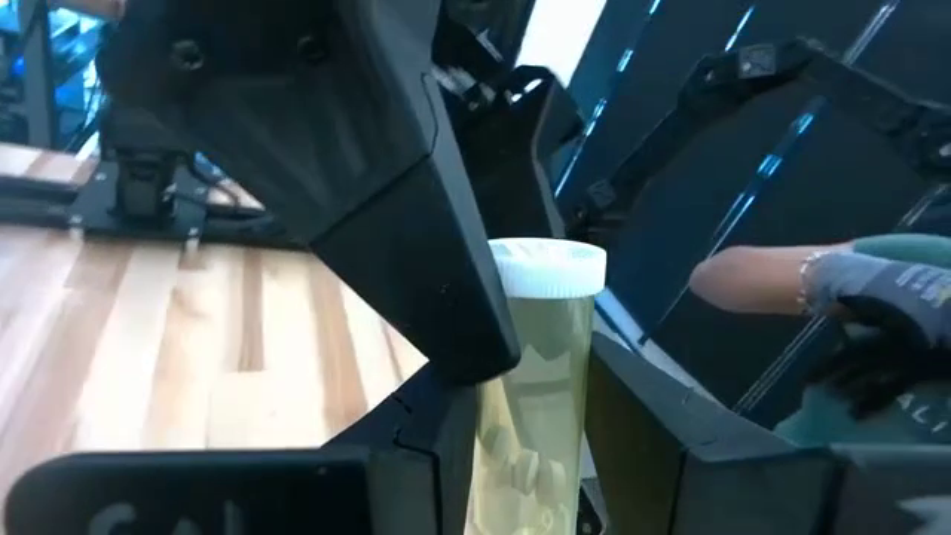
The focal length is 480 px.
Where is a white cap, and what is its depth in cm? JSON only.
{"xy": [550, 268], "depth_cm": 8.0}
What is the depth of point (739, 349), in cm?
206.9
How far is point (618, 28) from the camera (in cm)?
285.8
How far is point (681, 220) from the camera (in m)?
2.41
